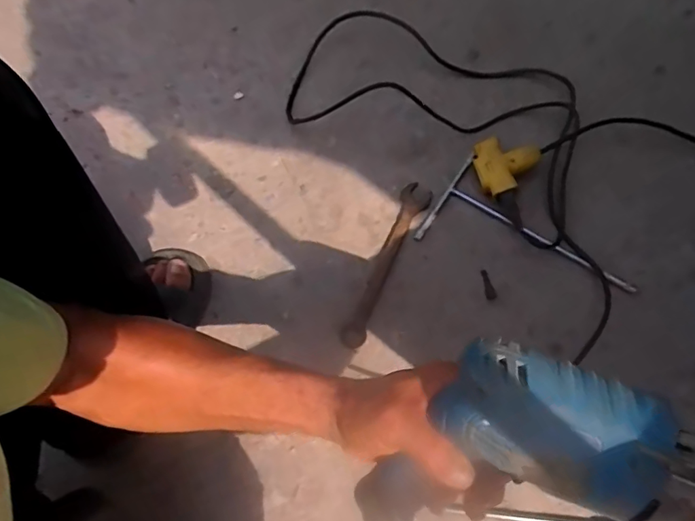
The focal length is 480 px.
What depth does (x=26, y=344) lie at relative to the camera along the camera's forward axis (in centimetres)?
30.2

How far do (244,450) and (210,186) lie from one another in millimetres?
375

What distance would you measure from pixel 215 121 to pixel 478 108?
1.304 ft

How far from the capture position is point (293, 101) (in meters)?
0.758

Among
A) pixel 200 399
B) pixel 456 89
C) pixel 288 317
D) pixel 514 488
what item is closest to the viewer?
pixel 200 399

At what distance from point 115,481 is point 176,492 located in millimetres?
76

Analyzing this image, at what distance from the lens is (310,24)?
2.547ft

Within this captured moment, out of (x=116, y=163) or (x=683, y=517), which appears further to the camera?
(x=116, y=163)

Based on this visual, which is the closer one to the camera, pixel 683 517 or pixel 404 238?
pixel 683 517

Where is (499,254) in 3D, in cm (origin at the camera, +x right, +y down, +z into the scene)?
(21.2, -0.8, 65.5)

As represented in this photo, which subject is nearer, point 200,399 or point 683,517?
point 683,517

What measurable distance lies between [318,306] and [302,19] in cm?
44.8

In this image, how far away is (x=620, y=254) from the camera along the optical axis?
63.8 cm

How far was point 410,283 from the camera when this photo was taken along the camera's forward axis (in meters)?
0.655

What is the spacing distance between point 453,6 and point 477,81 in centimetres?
13.8

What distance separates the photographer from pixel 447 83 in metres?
0.738

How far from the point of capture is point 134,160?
75.5cm

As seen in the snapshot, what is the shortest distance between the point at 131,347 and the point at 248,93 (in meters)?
0.514

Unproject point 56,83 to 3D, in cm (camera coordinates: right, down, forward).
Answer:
(-44.2, -26.9, 80.7)

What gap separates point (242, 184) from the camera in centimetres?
72.4

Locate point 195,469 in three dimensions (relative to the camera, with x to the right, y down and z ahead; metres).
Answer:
(-0.192, 0.267, 0.618)

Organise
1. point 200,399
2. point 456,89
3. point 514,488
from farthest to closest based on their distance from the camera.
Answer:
point 456,89 > point 514,488 > point 200,399

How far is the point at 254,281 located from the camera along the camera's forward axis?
2.231 ft
